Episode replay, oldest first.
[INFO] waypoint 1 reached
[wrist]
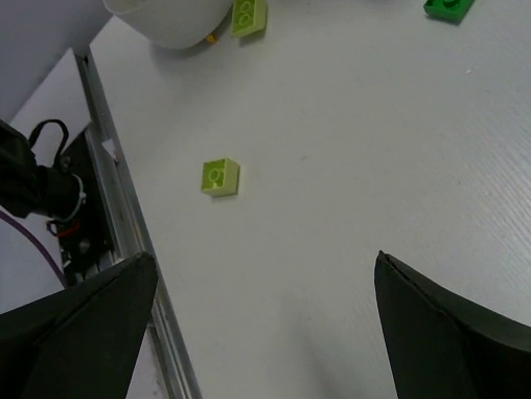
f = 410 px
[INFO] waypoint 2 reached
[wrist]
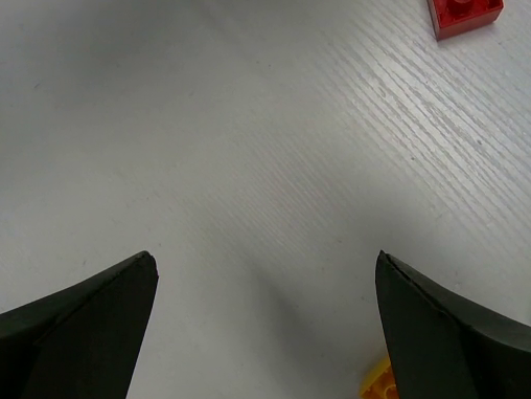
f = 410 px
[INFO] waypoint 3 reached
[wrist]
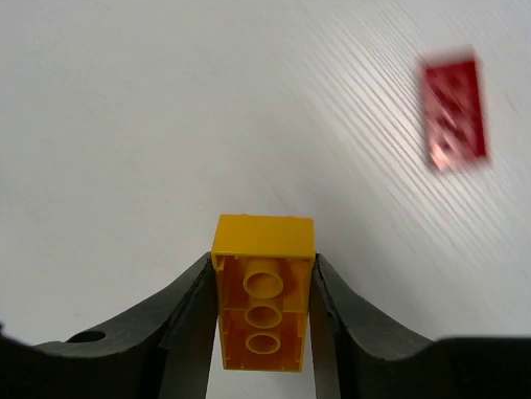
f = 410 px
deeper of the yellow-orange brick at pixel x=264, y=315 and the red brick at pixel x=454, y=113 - the red brick
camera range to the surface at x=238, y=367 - 15.5 centimetres
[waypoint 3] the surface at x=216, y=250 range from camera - 12.5 centimetres
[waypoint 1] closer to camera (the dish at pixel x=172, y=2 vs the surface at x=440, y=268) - the surface at x=440, y=268
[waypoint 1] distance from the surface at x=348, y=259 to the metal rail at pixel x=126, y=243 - 29.9 centimetres
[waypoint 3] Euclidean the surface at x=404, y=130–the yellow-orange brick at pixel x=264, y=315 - 17.5 centimetres
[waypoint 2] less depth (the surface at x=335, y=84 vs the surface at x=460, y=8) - the surface at x=460, y=8
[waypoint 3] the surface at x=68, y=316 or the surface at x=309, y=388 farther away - the surface at x=68, y=316
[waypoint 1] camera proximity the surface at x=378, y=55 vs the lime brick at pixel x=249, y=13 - the surface at x=378, y=55
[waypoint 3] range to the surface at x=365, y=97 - 26.9 centimetres
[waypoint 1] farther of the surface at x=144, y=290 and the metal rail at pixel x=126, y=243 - the metal rail at pixel x=126, y=243
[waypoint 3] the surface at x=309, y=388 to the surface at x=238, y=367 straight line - 15.8 centimetres
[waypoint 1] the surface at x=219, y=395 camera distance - 36.7 centimetres
